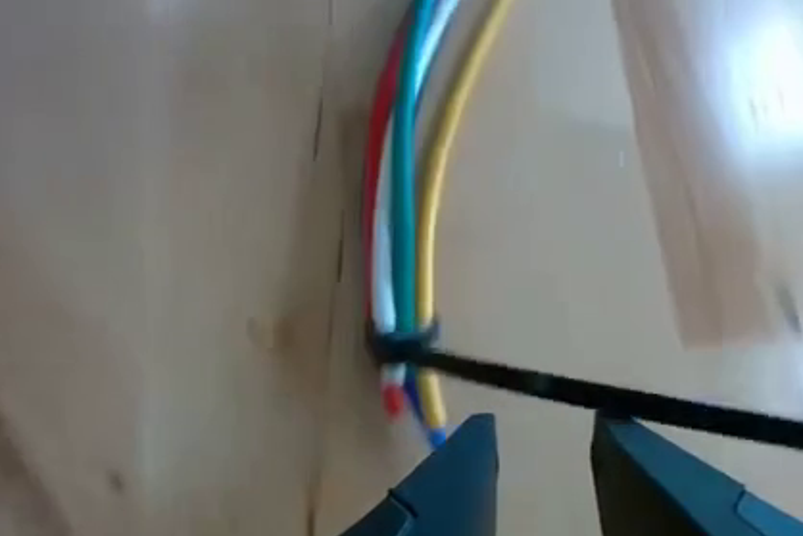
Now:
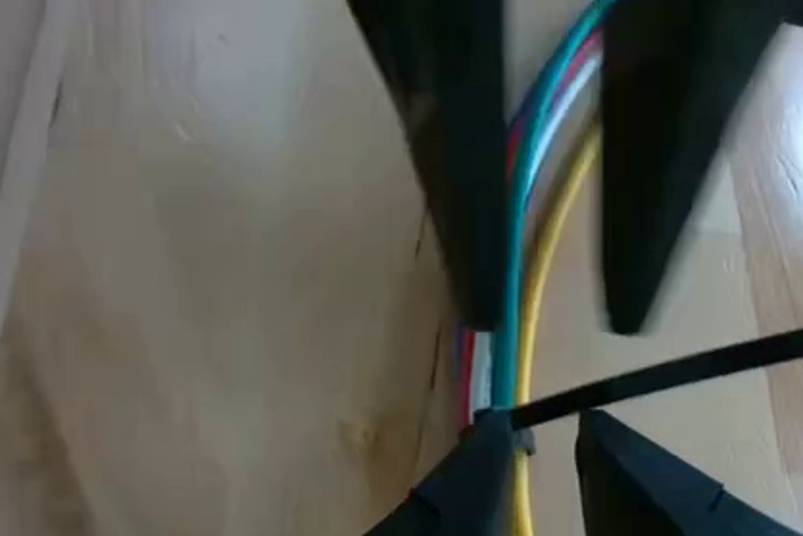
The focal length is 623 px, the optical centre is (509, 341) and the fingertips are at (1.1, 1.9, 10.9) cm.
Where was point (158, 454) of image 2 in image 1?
[64, 358]
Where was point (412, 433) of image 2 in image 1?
[322, 324]
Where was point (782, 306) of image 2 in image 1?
[680, 201]
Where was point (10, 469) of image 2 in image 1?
out of view
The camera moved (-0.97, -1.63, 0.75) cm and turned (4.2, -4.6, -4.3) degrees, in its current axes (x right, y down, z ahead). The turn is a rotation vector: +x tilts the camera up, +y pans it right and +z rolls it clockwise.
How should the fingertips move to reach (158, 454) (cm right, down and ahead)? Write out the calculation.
Match in image 1: (64, 358)
Lens distortion: small
Corrected for the turn = (64, 358) rotated by (-4.2, 4.6, 4.3) degrees = (133, 372)
Shift in y = 372 - 454 = -82 px
Pixels from centre = 372 - 341 = 31 px
Depth = (focal length * move down - pixels from centre * move ahead) / shift = (623 * (-1.63) - 31 * 0.75) / (-82) = (-1015.49 - 23.25) / (-82) = -1038.74 / (-82) = 12.7 cm
Right of the camera = (x - centre x) * depth / focal length = (158 - 509) * 12.7 / 623 = -7.2 cm
Down from the camera = (y - centre y) * depth / focal length = (454 - 341) * 12.7 / 623 = 2.3 cm
Offset = (right, down, depth) - fingertips = (-7.2, 2.3, 12.7) - (1.1, 1.9, 10.9) = (-8.3, 0.4, 1.8) cm
Would closing now pinch that exact spot? no
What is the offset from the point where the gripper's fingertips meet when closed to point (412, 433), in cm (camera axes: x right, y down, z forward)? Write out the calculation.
Match in image 1: (322, 324)
Lens distortion: small
Corrected for the turn = (322, 324) rotated by (-4.2, 4.6, 4.3) degrees = (375, 358)
Shift in y = 358 - 433 = -75 px
Pixels from centre = 358 - 341 = 17 px
Depth = (focal length * move down - pixels from centre * move ahead) / shift = (623 * (-1.63) - 17 * 0.75) / (-75) = (-1015.49 - 12.75) / (-75) = -1028.24 / (-75) = 13.7 cm
Right of the camera = (x - centre x) * depth / focal length = (412 - 509) * 13.7 / 623 = -2.1 cm
Down from the camera = (y - centre y) * depth / focal length = (433 - 341) * 13.7 / 623 = 2.0 cm
Offset = (right, down, depth) - fingertips = (-2.1, 2.0, 13.7) - (1.1, 1.9, 10.9) = (-3.2, 0.1, 2.8) cm
Would closing now pinch that exact spot? no
